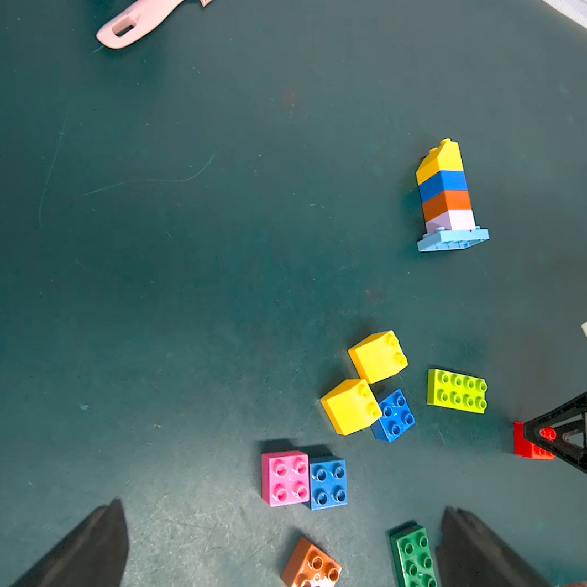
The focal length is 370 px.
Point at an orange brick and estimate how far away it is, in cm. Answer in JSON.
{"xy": [309, 576], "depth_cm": 26.9}
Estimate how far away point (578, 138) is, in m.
0.49
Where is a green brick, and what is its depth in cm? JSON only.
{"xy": [413, 556], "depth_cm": 30.9}
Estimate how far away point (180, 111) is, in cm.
29.5
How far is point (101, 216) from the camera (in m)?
0.26
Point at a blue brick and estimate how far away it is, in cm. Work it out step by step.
Position in the image: (394, 422)
Opposite edges: (372, 431), (408, 406)
Apparent span = sqrt((408 - 372)^2 + (431 - 406)^2) = 44 px
Real span ≈ 3.7 cm
Distance from the camera = focal length * real span / apparent span = 370 * 3.7 / 44 = 31.1 cm
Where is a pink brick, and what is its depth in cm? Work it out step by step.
Position in the image: (284, 468)
Opposite edges: (262, 479), (308, 478)
Apparent span = sqrt((308 - 262)^2 + (479 - 478)^2) = 46 px
Real span ≈ 3.5 cm
Distance from the camera = focal length * real span / apparent span = 370 * 3.5 / 46 = 28.2 cm
